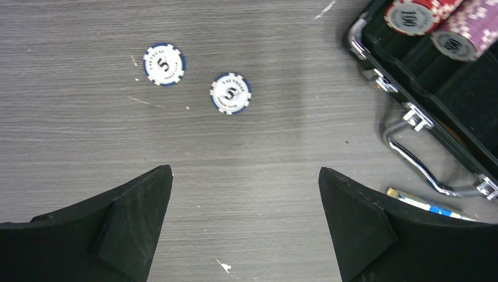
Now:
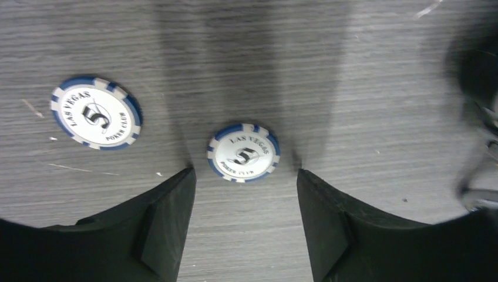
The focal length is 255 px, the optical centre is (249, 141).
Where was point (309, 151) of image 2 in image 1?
[275, 94]
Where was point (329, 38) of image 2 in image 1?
[276, 27]
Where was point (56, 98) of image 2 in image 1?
[148, 53]
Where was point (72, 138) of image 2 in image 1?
[147, 77]
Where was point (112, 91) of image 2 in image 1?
[175, 50]
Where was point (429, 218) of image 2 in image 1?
[371, 163]
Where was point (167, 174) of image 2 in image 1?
[192, 109]
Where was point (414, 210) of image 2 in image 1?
[356, 153]
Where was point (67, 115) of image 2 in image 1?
[149, 63]
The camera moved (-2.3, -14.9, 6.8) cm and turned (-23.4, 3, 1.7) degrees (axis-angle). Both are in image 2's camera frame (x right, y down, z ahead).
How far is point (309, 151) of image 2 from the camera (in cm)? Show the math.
Match in image 1: (275, 94)
Lens distortion: small
With the camera's turn undone = (275, 94) rotated by (23.4, -3, -1.7) degrees = (261, -30)
Shift in y = -30 - 151 = -181 px
Pixels from centre = -30 - 141 = -171 px
Depth = (focal length * move down - pixels from centre * move ahead) / shift = (255 * (-14.9) - (-171) * 6.8) / (-181) = (-3799.5 - (-1162.8)) / (-181) = -2636.7 / (-181) = 14.6 cm
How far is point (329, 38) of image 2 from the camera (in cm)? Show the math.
Match in image 1: (276, 27)
Lens distortion: small
With the camera's turn undone = (276, 27) rotated by (23.4, -3, -1.7) degrees = (263, -137)
Shift in y = -137 - 38 = -175 px
Pixels from centre = -137 - 141 = -278 px
Depth = (focal length * move down - pixels from centre * move ahead) / shift = (255 * (-14.9) - (-278) * 6.8) / (-175) = (-3799.5 - (-1890.4)) / (-175) = -1909.1 / (-175) = 10.9 cm
